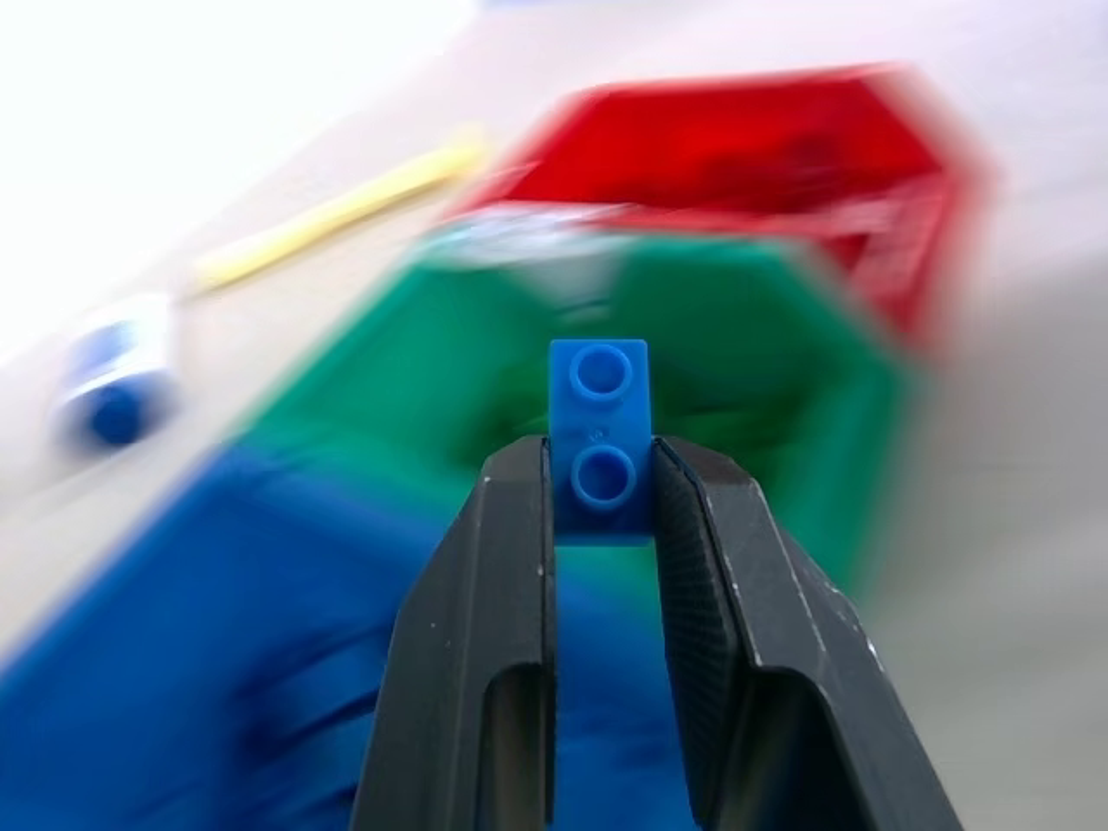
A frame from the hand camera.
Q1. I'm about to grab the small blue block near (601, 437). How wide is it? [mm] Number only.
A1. 14

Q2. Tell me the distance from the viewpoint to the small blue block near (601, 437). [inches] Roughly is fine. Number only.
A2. 4

